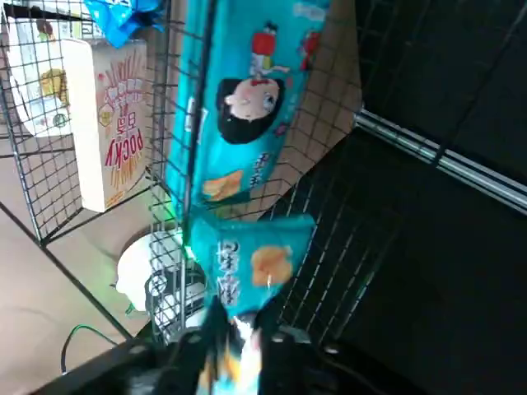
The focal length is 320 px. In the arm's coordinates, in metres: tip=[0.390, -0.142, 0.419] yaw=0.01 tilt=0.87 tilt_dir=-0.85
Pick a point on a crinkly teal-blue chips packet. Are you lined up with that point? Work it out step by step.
Crinkly teal-blue chips packet: at (251, 267)
Going straight down, the gripper lands at: (107, 135)
Offset right in the image ≈ 0.002 m
Offset up in the image ≈ 0.035 m, ignoring height (the point only appears below the landing spot because of the viewpoint)
Image right, in the arm's axes = (cos(yaw), sin(yaw)) = (cos(0.01), sin(0.01)) = (1.000, 0.010)
Image up, in the arm's axes = (-sin(yaw), cos(yaw)) = (-0.010, 1.000)
Move = offset right * image right + offset up * image up = 0.002 * (1.000, 0.010) + 0.035 * (-0.010, 1.000) = (0.002, 0.035) m
Target = tip + move = (0.390, -0.142) + (0.002, 0.035) = (0.392, -0.107) m
Length of the move = sqrt(0.002^2 + 0.035^2) = 0.035 m
Lined up (within 0.02 m)? 0.035 >= 0.02, so no
